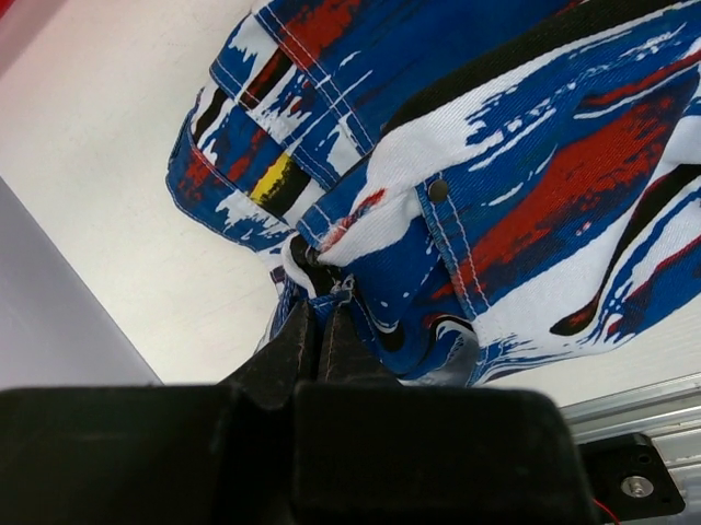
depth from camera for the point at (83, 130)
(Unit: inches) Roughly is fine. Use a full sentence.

Looking through the camera, the point at (83, 130) is about 13 in away.

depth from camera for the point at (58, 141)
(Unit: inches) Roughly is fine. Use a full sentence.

Looking through the camera, the point at (58, 141) is about 13 in away.

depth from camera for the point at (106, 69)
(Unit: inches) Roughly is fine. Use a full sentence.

Looking through the camera, the point at (106, 69) is about 12 in away.

